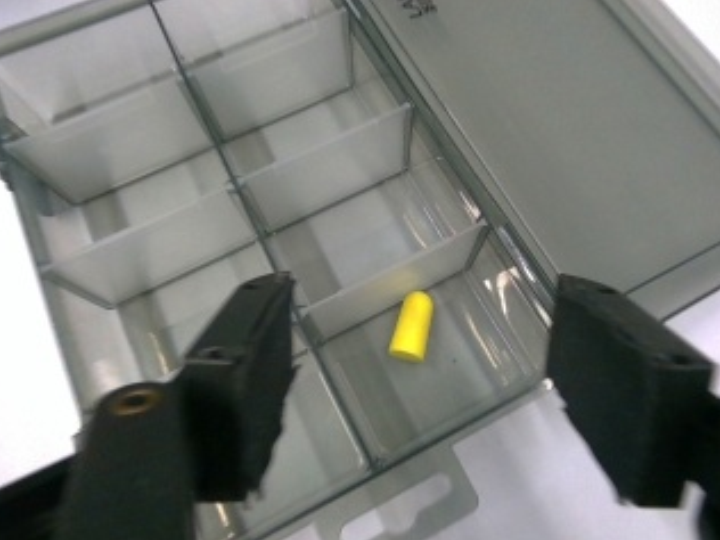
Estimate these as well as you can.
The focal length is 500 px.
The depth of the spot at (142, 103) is 174 millimetres.
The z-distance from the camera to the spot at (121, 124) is 178 millimetres.
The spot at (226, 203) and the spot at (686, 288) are 161 millimetres apart.
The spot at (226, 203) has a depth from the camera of 164 millimetres.
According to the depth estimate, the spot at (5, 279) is 194 millimetres from the camera.
